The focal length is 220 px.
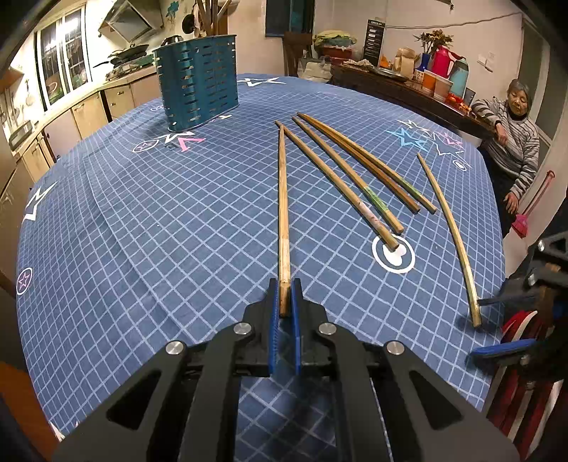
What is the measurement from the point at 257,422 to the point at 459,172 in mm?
367

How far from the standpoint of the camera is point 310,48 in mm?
1430

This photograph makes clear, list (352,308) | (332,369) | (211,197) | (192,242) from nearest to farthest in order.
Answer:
1. (332,369)
2. (352,308)
3. (192,242)
4. (211,197)

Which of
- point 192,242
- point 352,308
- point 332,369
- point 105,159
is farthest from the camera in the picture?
point 105,159

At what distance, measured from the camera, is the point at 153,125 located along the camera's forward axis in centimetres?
29.9

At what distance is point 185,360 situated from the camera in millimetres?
63

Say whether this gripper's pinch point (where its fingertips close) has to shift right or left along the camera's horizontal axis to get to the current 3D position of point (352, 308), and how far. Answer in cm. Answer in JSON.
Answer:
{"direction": "right", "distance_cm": 4.1}

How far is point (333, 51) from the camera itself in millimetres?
1437

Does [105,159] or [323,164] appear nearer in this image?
[323,164]

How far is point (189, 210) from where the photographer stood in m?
0.169

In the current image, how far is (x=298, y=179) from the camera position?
19.7cm

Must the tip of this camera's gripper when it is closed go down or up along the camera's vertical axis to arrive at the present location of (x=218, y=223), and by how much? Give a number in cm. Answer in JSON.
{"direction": "up", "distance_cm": 4.3}

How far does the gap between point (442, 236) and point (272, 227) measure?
0.498 feet

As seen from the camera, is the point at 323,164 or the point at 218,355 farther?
the point at 323,164

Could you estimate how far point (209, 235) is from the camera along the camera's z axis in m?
0.154

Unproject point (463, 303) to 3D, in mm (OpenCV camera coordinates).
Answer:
(136, 52, 119)

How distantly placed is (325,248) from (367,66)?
42.05 inches

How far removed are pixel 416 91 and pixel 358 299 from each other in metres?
0.983

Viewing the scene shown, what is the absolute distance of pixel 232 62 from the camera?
0.871 feet

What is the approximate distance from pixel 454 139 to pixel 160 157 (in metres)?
0.548

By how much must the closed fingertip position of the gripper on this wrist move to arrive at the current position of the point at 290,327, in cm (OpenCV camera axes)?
(0.3, 1.7, -1.6)

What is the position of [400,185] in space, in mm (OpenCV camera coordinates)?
(120, -52, 201)

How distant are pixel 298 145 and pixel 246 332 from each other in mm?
213

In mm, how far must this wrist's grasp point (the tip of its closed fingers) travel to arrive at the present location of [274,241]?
38

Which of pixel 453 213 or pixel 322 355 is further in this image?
pixel 453 213

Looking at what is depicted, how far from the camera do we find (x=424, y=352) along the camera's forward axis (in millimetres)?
101

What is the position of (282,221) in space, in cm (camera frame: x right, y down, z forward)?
(-0.2, -1.0, 16.1)
